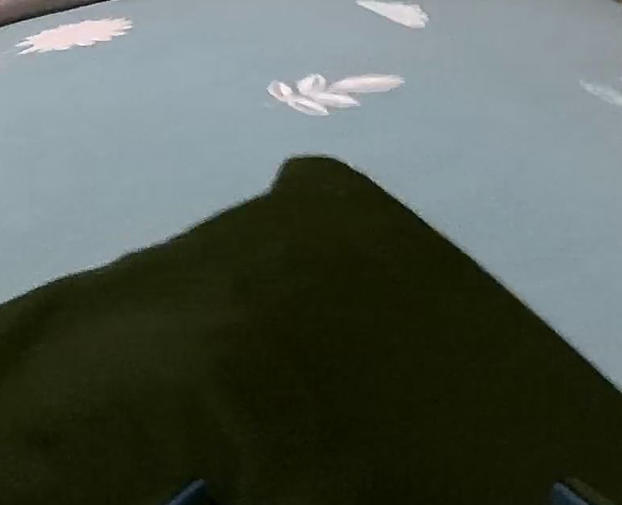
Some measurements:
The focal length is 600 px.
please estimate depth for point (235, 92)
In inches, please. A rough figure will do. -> It's about 19in away.
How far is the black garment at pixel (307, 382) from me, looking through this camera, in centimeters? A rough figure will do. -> Around 20cm.
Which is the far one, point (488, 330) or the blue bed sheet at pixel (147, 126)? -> The more distant is the blue bed sheet at pixel (147, 126).
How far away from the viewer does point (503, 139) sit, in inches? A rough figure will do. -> Roughly 16in.
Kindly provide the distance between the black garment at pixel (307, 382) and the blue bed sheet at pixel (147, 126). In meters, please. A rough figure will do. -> Close to 0.30m.
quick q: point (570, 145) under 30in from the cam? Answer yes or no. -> yes
